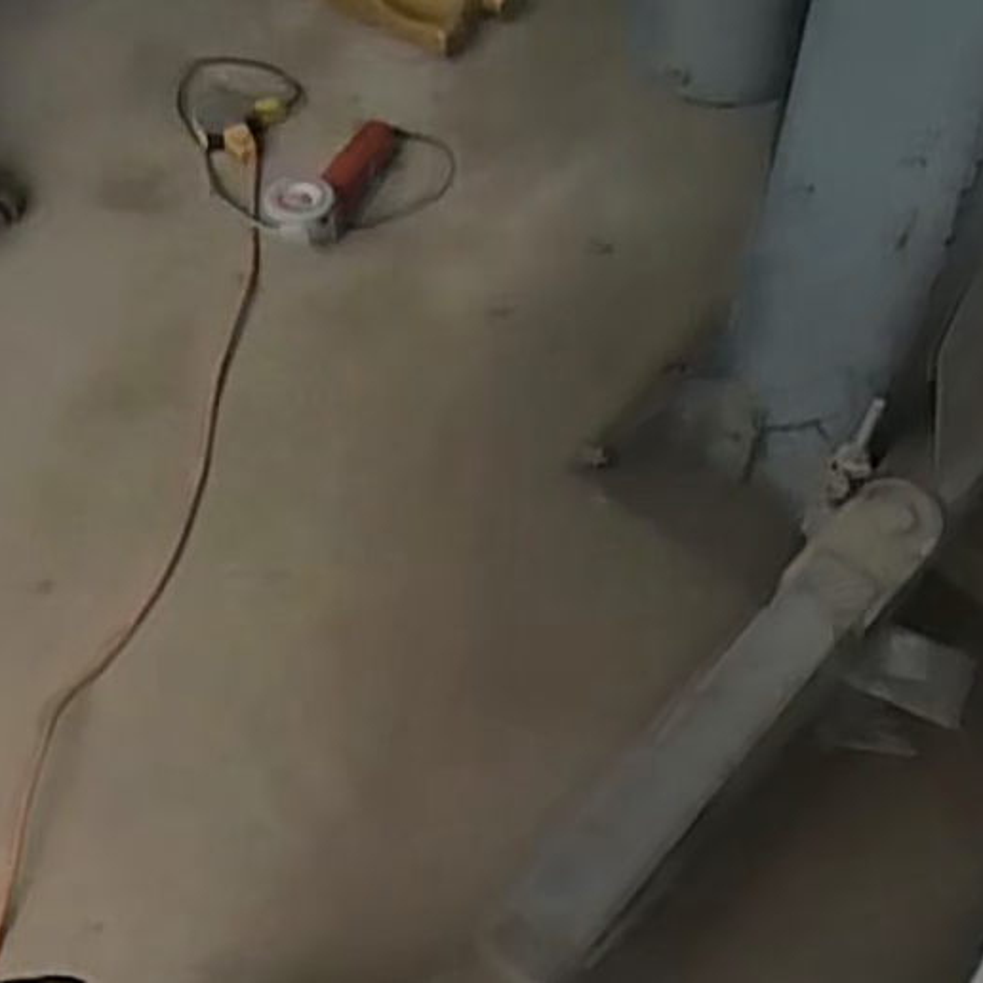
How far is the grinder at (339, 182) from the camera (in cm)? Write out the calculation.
Opposite edges: (264, 220), (399, 132)
True size ≈ 23.3 cm
Size in the image = √((399 − 264)² + (220 − 132)²) = 161 px
Focal length ≈ 1230 px
Distance from the camera = focal length × true size / size in the image = 1230 × 23.3 / 161 = 178.0 cm
